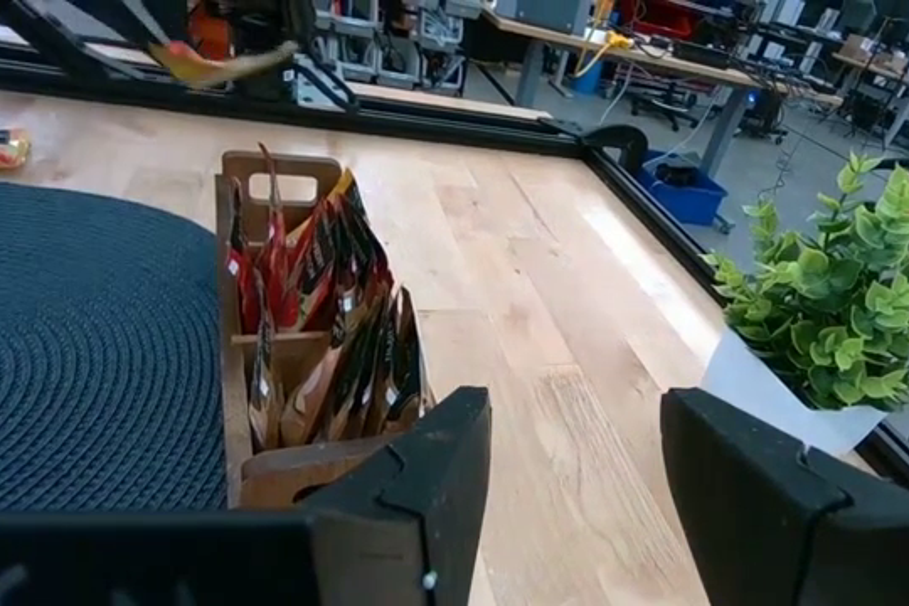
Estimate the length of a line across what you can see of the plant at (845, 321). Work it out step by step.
Actual size ≈ 9.9 cm
Edge pixels: (820, 409), (882, 193)
Size in pixels = √((882 − 820)² + (409 − 193)²) = 225 px
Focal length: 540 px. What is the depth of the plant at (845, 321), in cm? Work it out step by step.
Depth = focal length × actual size ÷ size in pixels = 540 × 9.9 ÷ 225 = 23.8 cm
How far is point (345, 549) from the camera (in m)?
0.040
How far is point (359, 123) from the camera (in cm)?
56.8
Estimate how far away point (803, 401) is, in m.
0.250
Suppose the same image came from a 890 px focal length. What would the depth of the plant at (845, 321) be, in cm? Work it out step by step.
Depth = focal length × actual size ÷ size in pixels = 890 × 9.9 ÷ 225 = 39.2 cm
